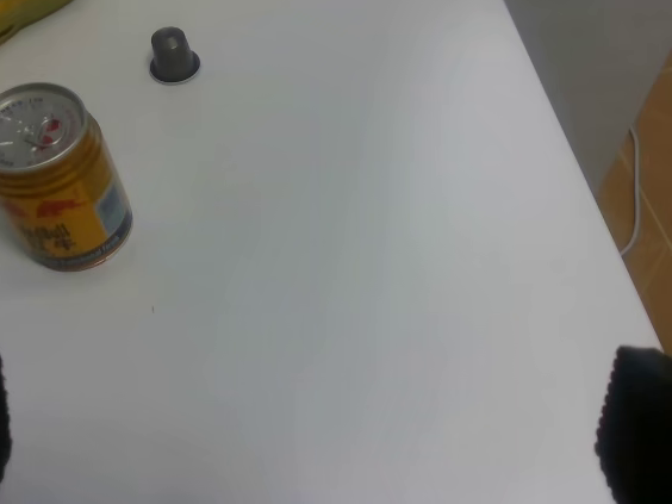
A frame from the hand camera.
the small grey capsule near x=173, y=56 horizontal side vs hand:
left
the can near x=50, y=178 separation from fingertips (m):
0.277
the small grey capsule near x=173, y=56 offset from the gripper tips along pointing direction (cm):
41.5
